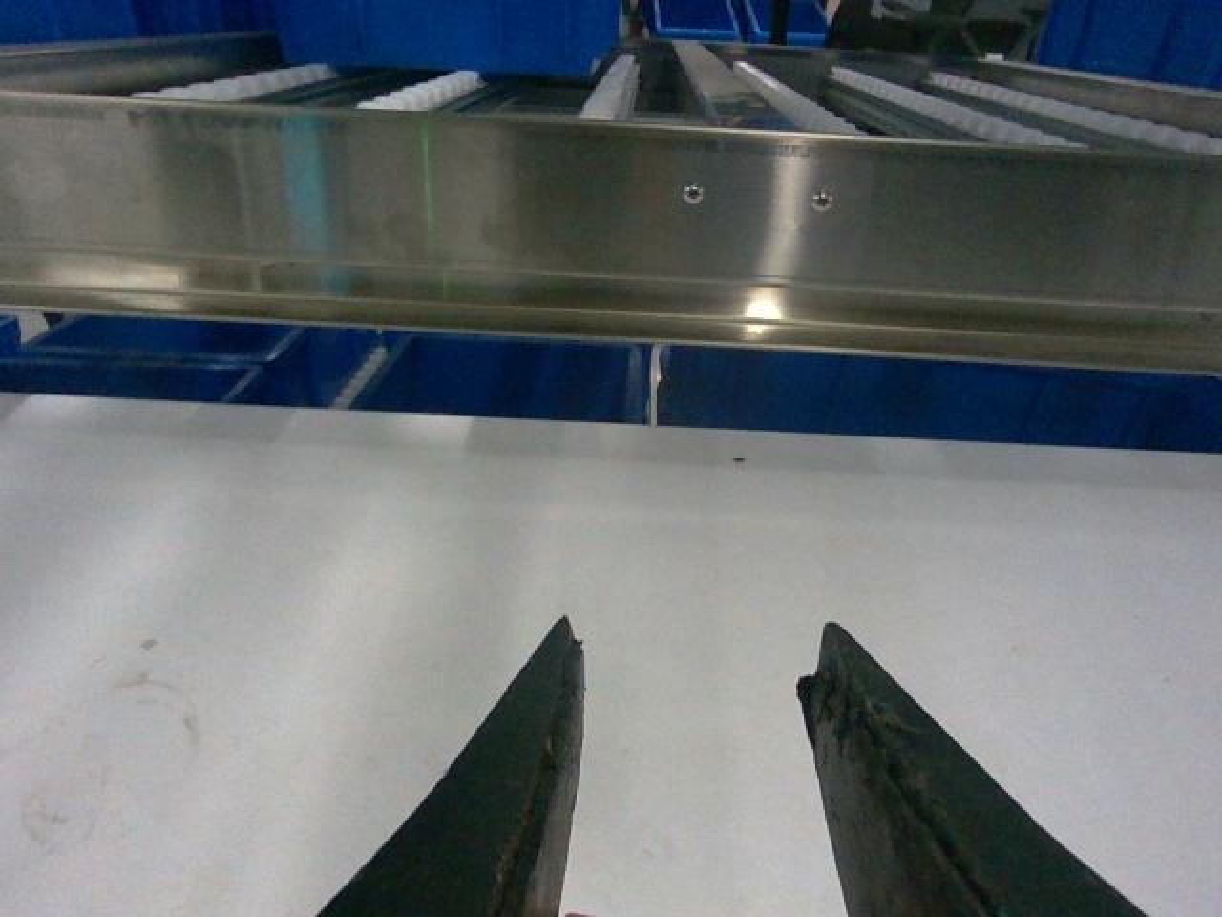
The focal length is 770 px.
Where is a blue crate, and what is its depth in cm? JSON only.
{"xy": [489, 37], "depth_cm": 75.8}
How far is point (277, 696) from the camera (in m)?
0.32
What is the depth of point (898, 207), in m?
0.34
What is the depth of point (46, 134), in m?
0.34
